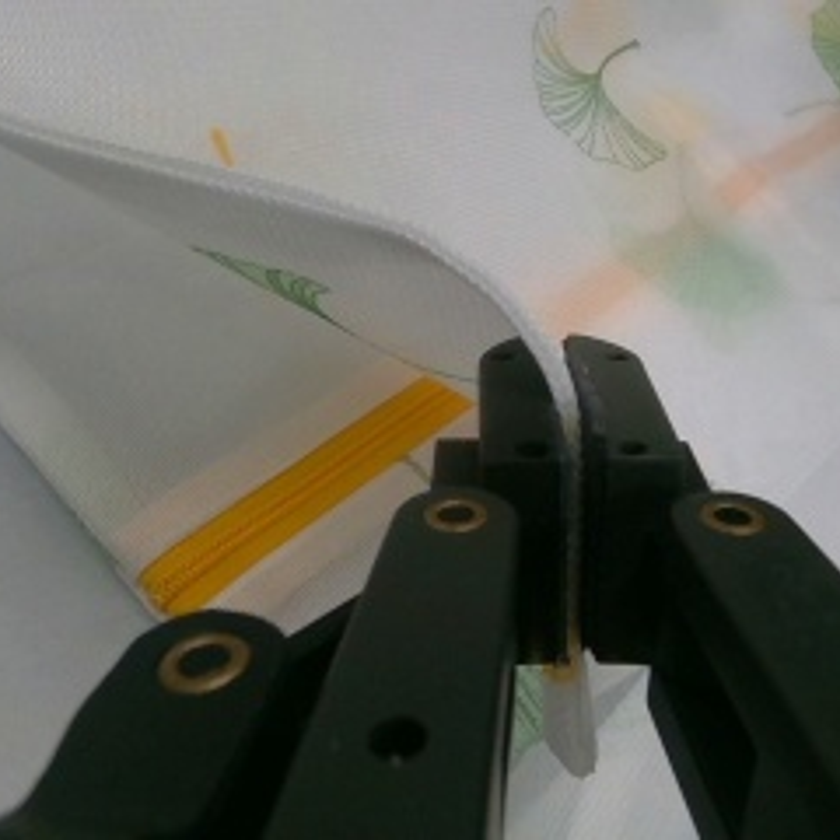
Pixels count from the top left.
Please determine how far apart the fabric seen at 246,330 and the strip seen at 187,575 are.
(1) 17 millimetres
(2) 31 millimetres
(3) 54 millimetres
(4) 97 millimetres
3
What's the grasp width for the strip seen at 187,575? [mm]
11 millimetres
How long is the strip seen at 187,575 physically?
(1) 20 millimetres
(2) 38 millimetres
(3) 146 millimetres
(4) 75 millimetres
4
